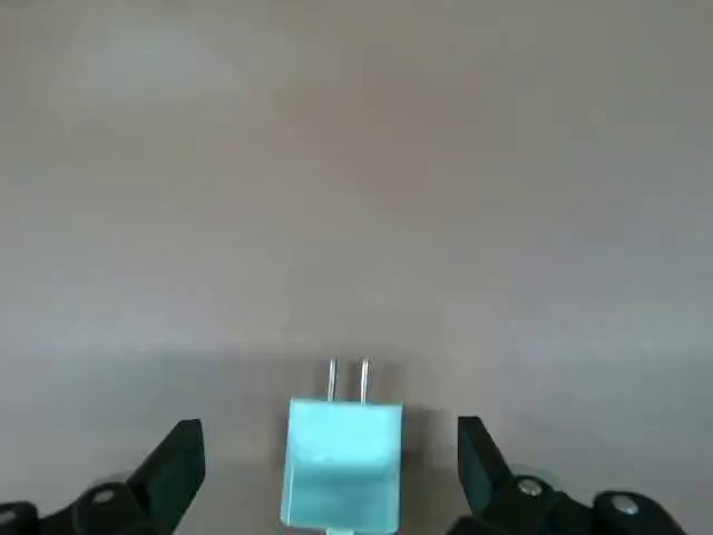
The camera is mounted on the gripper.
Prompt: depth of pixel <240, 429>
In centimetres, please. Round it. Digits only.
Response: 18

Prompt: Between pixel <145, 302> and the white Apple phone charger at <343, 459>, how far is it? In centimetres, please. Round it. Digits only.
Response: 12

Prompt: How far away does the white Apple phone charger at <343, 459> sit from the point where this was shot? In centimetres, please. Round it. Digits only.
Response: 15

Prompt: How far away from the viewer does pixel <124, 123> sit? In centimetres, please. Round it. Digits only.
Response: 23

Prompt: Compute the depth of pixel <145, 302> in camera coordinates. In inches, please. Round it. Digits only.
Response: 8

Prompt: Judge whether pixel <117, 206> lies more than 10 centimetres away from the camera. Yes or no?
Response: Yes

